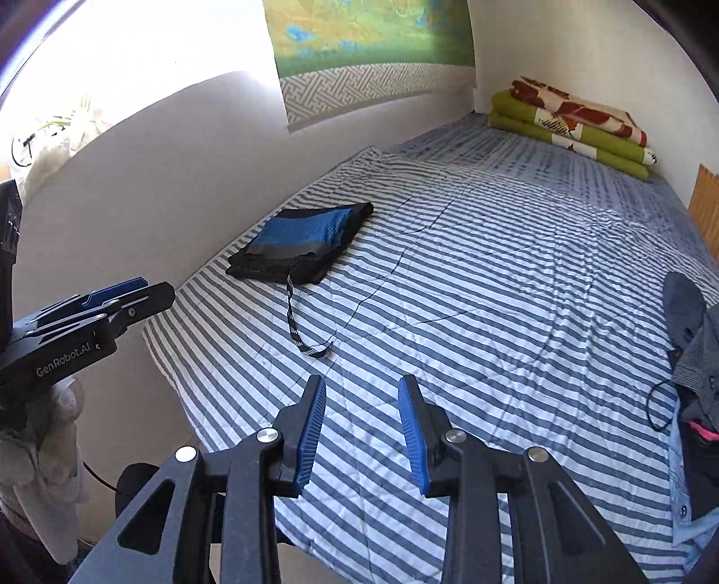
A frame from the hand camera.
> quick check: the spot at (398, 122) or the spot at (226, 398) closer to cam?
Of the two, the spot at (398, 122) and the spot at (226, 398), the one nearest the camera is the spot at (226, 398).
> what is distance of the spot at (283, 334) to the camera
Looking through the camera, the spot at (283, 334) is about 16.4 inches away.
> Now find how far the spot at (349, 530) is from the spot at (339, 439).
A straight line from the spot at (339, 439) to the spot at (349, 530) would be 4.4 inches long.
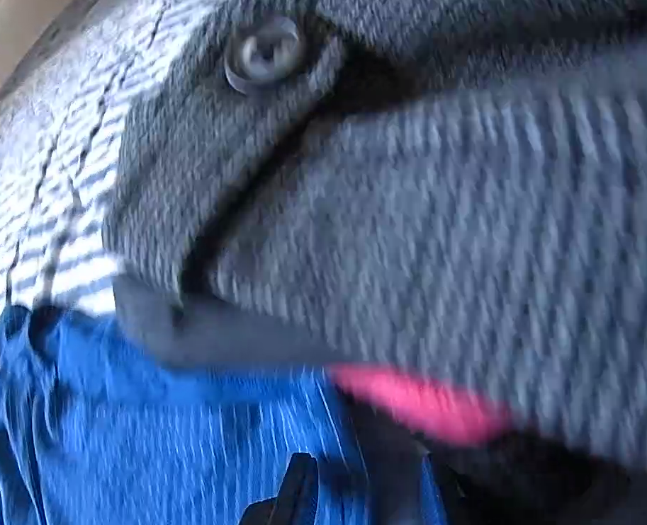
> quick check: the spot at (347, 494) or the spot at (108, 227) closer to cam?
Of the two, the spot at (347, 494) and the spot at (108, 227), the one nearest the camera is the spot at (108, 227).
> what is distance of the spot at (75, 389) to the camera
Looking through the camera, the spot at (75, 389) is about 7.5 inches away.
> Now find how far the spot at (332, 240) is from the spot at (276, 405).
A straight line from the spot at (276, 405) to the spot at (332, 240) would be 4.0 inches long.
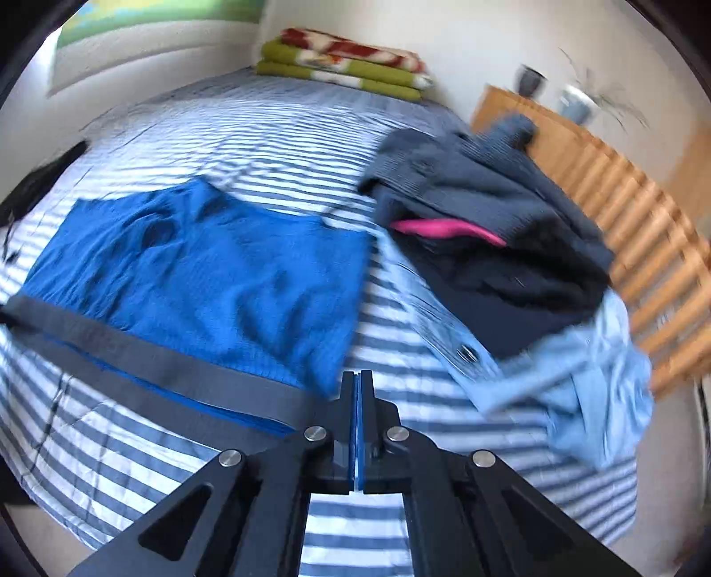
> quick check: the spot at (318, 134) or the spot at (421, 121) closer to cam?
Of the two, the spot at (318, 134) and the spot at (421, 121), the one nearest the camera is the spot at (318, 134).
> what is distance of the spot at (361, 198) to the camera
Looking through the camera, the spot at (361, 198) is about 14.4 inches away.
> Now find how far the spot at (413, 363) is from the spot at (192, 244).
A straight line from the spot at (192, 244) to the spot at (413, 363) would be 9.9 inches long.
